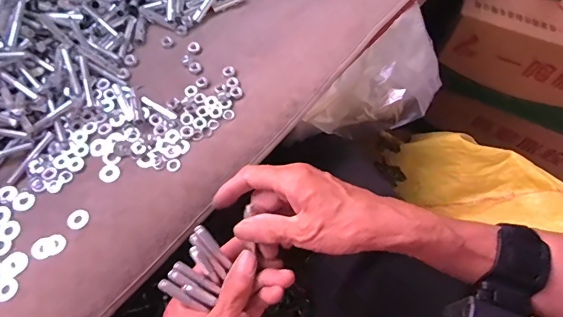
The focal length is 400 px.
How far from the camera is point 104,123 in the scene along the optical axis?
1.323ft

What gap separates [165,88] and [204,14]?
0.358ft

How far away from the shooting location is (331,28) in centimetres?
47.5

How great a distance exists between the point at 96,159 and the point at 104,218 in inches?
2.36

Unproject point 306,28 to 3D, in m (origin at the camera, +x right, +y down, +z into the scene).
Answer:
(0.030, -0.155, 0.470)

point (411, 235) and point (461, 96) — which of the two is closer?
point (411, 235)

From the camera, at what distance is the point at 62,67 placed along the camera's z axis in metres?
0.404

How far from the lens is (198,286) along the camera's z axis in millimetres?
319

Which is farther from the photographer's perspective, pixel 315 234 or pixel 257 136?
pixel 257 136

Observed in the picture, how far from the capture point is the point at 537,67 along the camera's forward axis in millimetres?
636

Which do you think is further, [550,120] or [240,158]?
[550,120]

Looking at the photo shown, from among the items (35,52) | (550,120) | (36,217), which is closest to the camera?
(36,217)

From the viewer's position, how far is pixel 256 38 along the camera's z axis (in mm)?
462

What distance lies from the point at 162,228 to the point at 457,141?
39.7 centimetres

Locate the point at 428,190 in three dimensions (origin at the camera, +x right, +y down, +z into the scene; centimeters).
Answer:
(21.9, 4.7, 60.9)

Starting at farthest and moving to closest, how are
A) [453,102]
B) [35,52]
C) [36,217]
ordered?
1. [453,102]
2. [35,52]
3. [36,217]

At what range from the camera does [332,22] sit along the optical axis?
0.478 metres

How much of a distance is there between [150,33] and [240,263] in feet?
0.940

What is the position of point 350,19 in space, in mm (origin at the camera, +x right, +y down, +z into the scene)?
(84, -170, 480)

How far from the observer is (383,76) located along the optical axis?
1.633 ft

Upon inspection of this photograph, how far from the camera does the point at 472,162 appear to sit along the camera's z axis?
55.2cm

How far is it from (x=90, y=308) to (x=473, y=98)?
69.4cm

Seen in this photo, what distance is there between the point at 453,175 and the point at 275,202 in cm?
34.2
